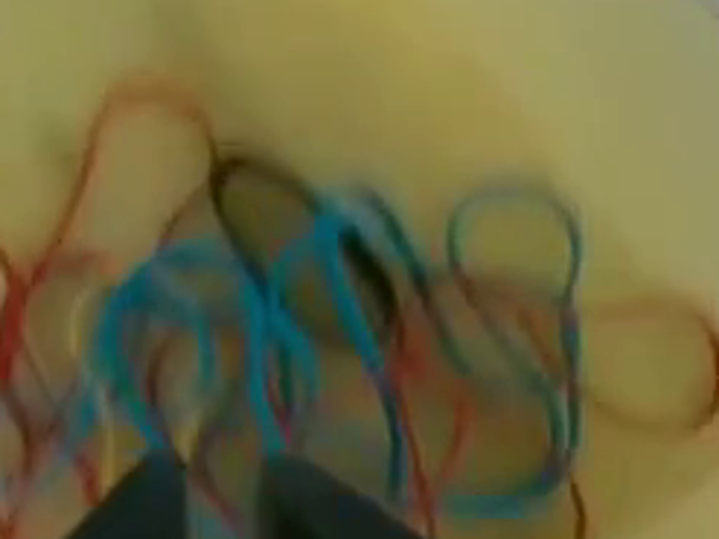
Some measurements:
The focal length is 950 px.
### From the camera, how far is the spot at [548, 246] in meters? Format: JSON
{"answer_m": 0.234}

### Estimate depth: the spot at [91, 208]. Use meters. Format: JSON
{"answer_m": 0.231}

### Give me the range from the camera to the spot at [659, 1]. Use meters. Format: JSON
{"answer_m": 0.247}

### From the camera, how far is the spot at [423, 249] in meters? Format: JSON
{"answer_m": 0.233}

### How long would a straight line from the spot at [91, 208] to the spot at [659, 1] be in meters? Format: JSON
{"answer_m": 0.143}

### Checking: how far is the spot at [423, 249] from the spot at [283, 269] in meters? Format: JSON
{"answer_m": 0.033}

